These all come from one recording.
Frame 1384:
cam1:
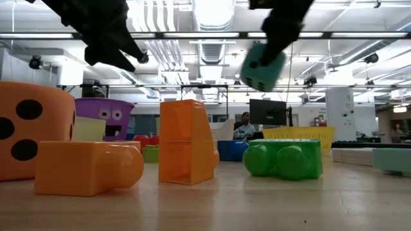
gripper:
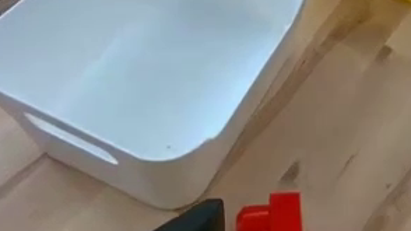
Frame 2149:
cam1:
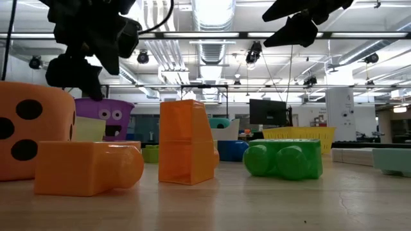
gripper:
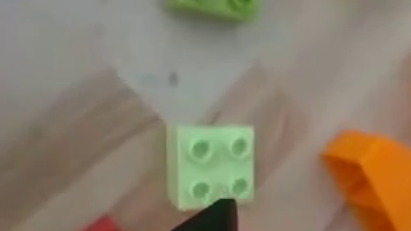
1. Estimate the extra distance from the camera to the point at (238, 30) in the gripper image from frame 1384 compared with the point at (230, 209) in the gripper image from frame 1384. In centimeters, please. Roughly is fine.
8
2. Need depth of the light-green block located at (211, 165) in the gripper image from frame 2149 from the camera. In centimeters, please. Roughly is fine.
18
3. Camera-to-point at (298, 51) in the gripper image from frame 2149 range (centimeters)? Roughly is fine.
21
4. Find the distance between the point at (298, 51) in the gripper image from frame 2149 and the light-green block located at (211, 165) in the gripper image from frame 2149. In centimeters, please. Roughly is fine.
7
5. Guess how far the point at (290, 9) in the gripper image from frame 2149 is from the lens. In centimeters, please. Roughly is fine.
21
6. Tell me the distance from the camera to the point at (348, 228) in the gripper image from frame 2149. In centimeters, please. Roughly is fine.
23
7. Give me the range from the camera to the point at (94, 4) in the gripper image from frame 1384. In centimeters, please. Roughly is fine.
34
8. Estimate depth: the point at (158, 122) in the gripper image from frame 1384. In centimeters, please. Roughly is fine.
33
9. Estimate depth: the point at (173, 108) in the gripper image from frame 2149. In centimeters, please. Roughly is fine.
20
